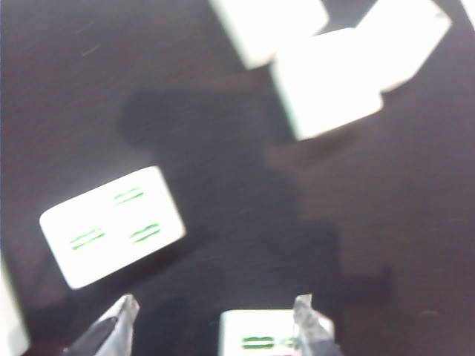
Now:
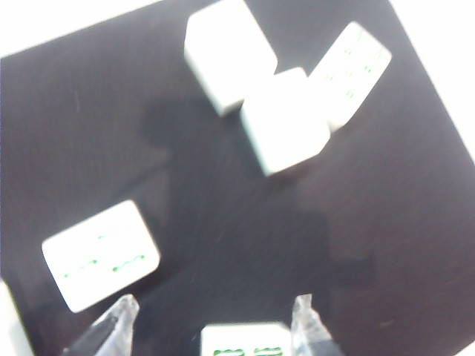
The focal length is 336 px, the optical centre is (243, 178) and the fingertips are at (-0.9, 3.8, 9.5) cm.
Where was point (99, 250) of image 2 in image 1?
[107, 220]
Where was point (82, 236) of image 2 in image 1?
[89, 204]
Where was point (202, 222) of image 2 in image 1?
[225, 192]
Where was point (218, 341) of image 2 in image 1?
[241, 326]
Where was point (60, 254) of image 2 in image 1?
[62, 224]
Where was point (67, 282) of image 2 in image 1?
[68, 259]
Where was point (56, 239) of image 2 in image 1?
[58, 208]
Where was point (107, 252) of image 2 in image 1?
[117, 222]
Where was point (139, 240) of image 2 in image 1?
[159, 210]
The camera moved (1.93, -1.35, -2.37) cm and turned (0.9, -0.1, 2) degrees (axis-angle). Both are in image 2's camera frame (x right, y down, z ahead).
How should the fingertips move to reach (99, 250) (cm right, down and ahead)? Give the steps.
Same point in image 1: (107, 220)
Lens distortion: small
Without the rotation = (107, 220) rotated by (-0.9, 0.1, -2) degrees = (109, 230)
Disparity in y = 230 - 250 = -20 px
Pixels from centre = 230 - 178 = 52 px
Depth = (focal length × move down - pixels from centre × move ahead) / disparity = (336 × (-1.35) - 52 × (-2.37)) / (-20) = (-453.6 - (-123.24)) / (-20) = -330.36 / (-20) = 16.5 cm
Right of the camera = (x - centre x) × depth / focal length = (99 - 243) × 16.5 / 336 = -7.1 cm
Down from the camera = (y - centre y) × depth / focal length = (250 - 178) × 16.5 / 336 = 3.5 cm
Offset = (right, down, depth) - fingertips = (-7.1, 3.5, 16.5) - (-0.9, 3.8, 9.5) = (-6.2, -0.3, 7.0) cm
Is that point where the fingertips would close? no
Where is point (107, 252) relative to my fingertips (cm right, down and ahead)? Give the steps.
Same point in image 1: (117, 222)
Lens distortion: small
Without the rotation = (117, 222) rotated by (-0.9, 0.1, -2) degrees = (119, 232)
Disparity in y = 232 - 252 = -20 px
Pixels from centre = 232 - 178 = 54 px
Depth = (focal length × move down - pixels from centre × move ahead) / disparity = (336 × (-1.35) - 54 × (-2.37)) / (-20) = (-453.6 - (-127.98)) / (-20) = -325.62 / (-20) = 16.3 cm
Right of the camera = (x - centre x) × depth / focal length = (107 - 243) × 16.3 / 336 = -6.6 cm
Down from the camera = (y - centre y) × depth / focal length = (252 - 178) × 16.3 / 336 = 3.6 cm
Offset = (right, down, depth) - fingertips = (-6.6, 3.6, 16.3) - (-0.9, 3.8, 9.5) = (-5.7, -0.2, 6.8) cm
Is that point where the fingertips would close? no
